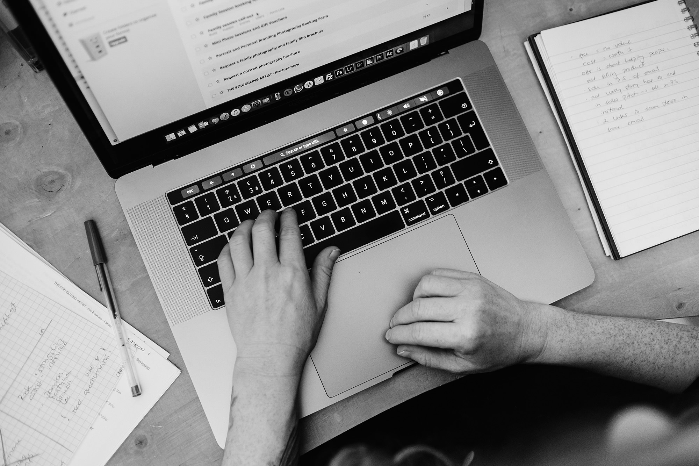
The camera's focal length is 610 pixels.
Relative to the camera, the speaker grille seen at [166, 260] sits at a depth of 50.5 cm.
Relative to the camera, the pen seen at [110, 299] sits at a depth of 51.5 cm.
Relative to the camera, the black keyboard key seen at [357, 236] sits at a depth of 51.7 cm.
Relative to the camera, the laptop keyboard sits at a depth of 52.3 cm.
